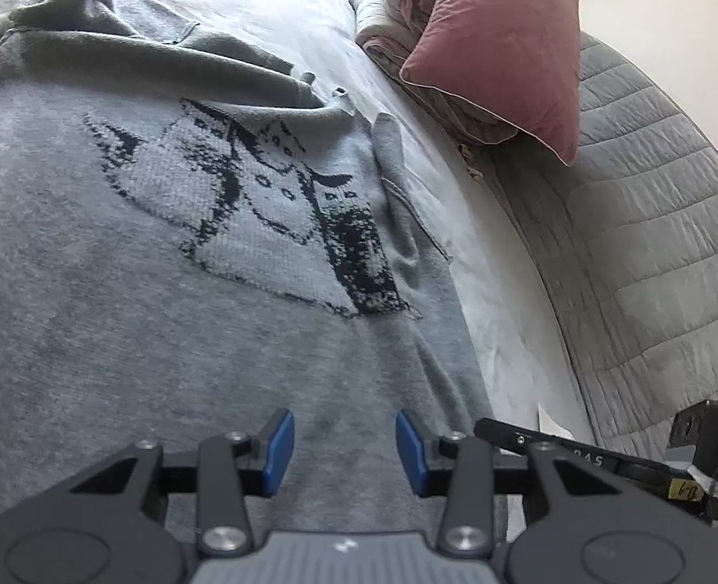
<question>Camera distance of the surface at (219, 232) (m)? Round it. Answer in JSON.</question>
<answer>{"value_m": 0.21}</answer>
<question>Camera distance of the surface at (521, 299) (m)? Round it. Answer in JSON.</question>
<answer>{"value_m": 0.68}</answer>
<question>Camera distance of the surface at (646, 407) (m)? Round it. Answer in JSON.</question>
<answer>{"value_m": 0.64}</answer>
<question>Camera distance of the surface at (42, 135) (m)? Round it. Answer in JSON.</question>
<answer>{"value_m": 0.14}</answer>
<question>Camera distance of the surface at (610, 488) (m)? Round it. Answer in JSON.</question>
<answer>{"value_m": 0.07}</answer>
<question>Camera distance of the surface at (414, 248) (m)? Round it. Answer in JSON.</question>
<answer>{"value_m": 0.39}</answer>
